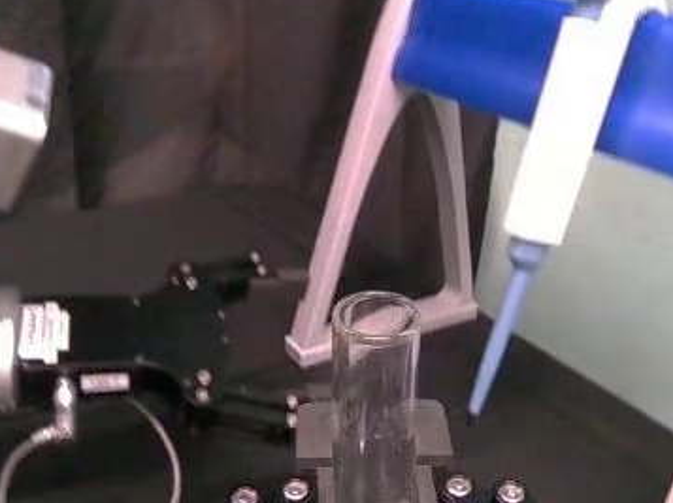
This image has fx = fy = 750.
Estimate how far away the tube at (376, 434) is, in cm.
14.2
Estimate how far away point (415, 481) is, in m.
0.140
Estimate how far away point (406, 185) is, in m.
0.940
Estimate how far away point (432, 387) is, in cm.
51.8
